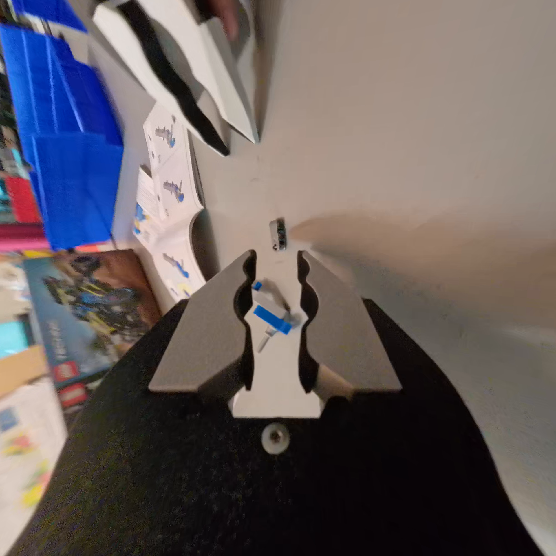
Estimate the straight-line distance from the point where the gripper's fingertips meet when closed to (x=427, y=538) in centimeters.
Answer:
13.0

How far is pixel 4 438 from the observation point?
0.33 metres

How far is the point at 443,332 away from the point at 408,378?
6.6 cm

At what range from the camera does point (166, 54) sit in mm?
155

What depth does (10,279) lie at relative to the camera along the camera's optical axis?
164.5 cm

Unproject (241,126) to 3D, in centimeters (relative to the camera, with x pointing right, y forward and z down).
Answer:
(-2.5, 16.0, -10.4)

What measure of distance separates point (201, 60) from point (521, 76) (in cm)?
14.6

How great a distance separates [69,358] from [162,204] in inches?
8.92

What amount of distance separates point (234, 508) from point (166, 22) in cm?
20.0

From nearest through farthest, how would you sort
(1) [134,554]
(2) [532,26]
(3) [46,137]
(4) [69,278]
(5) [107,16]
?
(1) [134,554], (2) [532,26], (5) [107,16], (3) [46,137], (4) [69,278]

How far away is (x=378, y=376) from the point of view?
67 millimetres

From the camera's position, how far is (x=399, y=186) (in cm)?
11.6

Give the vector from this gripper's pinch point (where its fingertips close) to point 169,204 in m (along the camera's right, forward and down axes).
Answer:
(-0.129, 0.124, -0.072)

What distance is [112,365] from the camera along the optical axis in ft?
1.03

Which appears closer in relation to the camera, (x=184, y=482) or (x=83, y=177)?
(x=184, y=482)

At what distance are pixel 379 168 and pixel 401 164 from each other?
0.01 meters

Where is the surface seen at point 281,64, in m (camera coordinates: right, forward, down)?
(0.002, 0.147, -0.135)

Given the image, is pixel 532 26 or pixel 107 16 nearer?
pixel 532 26

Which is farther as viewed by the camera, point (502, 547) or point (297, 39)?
point (297, 39)

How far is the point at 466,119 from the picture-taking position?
0.310ft

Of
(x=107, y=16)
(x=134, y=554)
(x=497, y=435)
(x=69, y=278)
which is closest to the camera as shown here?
(x=134, y=554)

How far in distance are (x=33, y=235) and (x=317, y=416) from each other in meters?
0.65

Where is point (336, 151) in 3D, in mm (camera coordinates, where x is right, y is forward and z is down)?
(34, 134, -73)

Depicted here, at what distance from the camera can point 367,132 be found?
0.12 metres

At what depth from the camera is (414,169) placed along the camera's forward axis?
11.0 centimetres

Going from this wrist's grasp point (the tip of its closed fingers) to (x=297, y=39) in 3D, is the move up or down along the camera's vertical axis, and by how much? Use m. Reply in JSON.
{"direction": "up", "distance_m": 0.125}

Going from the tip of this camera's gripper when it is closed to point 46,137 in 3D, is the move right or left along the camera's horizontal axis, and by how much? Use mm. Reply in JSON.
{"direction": "left", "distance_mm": 294}
